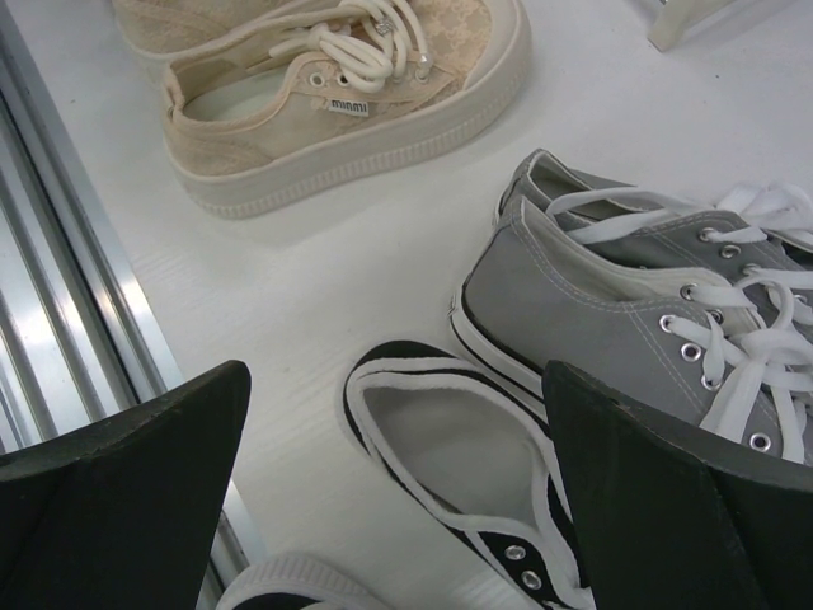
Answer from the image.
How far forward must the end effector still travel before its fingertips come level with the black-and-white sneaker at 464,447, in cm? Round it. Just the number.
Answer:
4
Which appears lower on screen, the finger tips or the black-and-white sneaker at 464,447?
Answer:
The black-and-white sneaker at 464,447.
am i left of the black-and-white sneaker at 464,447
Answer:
Yes.
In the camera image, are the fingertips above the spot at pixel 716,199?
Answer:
No.
